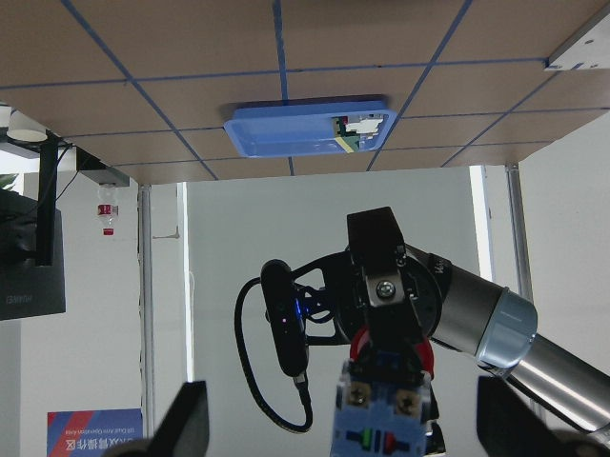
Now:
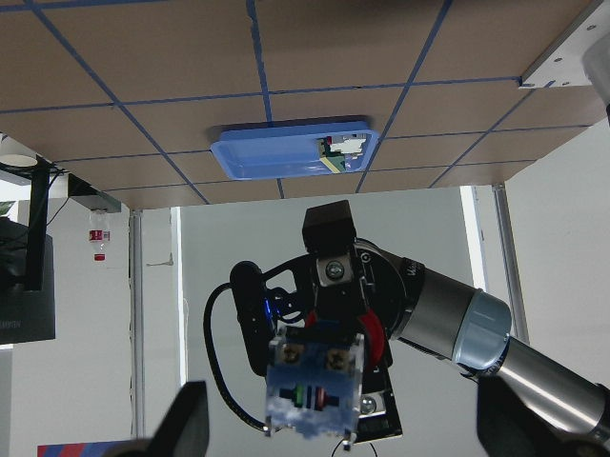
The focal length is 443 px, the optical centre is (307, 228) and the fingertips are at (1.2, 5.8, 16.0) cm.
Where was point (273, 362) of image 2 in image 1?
[340, 403]
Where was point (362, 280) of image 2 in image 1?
[412, 299]
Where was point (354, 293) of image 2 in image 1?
[404, 313]
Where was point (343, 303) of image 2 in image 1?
[393, 324]
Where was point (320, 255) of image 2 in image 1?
[368, 272]
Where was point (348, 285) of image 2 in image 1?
[399, 305]
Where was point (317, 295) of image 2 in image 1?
[367, 316]
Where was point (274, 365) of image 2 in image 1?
[341, 407]
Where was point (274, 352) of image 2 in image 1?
[341, 394]
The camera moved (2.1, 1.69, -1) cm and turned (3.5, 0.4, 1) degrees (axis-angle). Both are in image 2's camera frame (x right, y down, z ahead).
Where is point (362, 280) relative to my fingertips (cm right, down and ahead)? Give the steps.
In image 1: (412, 299)
Lens distortion: small
Corrected for the turn = (412, 299) rotated by (-3.5, -0.4, -1) degrees = (411, 325)
Parallax in x = 411 − 362 = 49 px
Pixels from centre = 411 − 307 = 104 px
Depth = (focal length × move right − pixels from centre × move ahead) / parallax = (443 × 2.1 − 104 × (-1)) / 49 = (930.3 − (-104)) / 49 = 1034.3 / 49 = 21.1 cm
Right of the camera = (x − centre x) × depth / focal length = (362 − 307) × 21.1 / 443 = 2.6 cm
Down from the camera = (y − centre y) × depth / focal length = (280 − 228) × 21.1 / 443 = 2.5 cm
Offset = (right, down, depth) − fingertips = (2.6, 2.5, 21.1) − (1.2, 5.8, 16.0) = (1.4, -3.3, 5.1) cm
Between the fingers? no
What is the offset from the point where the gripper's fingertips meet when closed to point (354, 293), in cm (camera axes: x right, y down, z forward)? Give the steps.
In image 1: (404, 313)
Lens distortion: small
Corrected for the turn = (404, 313) rotated by (-3.5, -0.4, -1) degrees = (404, 340)
Parallax in x = 404 − 354 = 50 px
Pixels from centre = 404 − 307 = 97 px
Depth = (focal length × move right − pixels from centre × move ahead) / parallax = (443 × 2.1 − 97 × (-1)) / 50 = (930.3 − (-97)) / 50 = 1027.3 / 50 = 20.5 cm
Right of the camera = (x − centre x) × depth / focal length = (354 − 307) × 20.5 / 443 = 2.2 cm
Down from the camera = (y − centre y) × depth / focal length = (293 − 228) × 20.5 / 443 = 3.0 cm
Offset = (right, down, depth) − fingertips = (2.2, 3.0, 20.5) − (1.2, 5.8, 16.0) = (1.0, -2.8, 4.5) cm
Between the fingers? no
